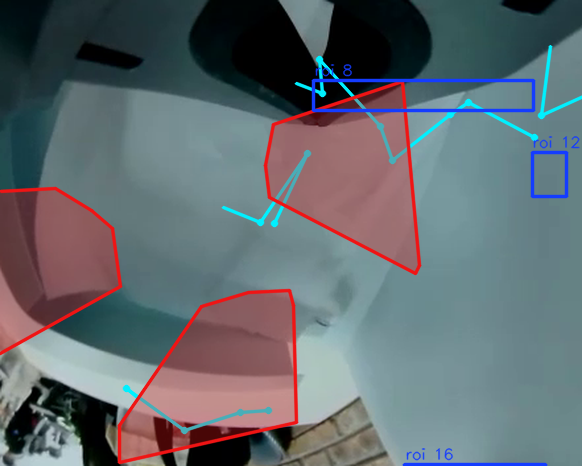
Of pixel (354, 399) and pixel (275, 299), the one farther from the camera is pixel (354, 399).
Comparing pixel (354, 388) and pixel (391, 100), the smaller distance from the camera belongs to pixel (391, 100).
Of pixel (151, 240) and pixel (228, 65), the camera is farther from pixel (151, 240).
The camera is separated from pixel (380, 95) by 64 mm.
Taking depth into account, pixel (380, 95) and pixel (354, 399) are 494 mm apart.
